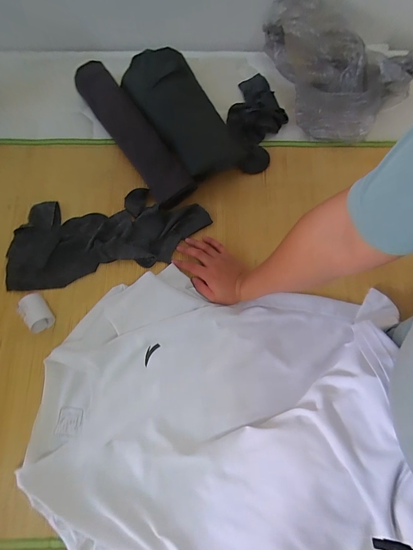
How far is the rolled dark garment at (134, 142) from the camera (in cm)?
60.3
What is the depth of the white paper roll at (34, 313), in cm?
49.4
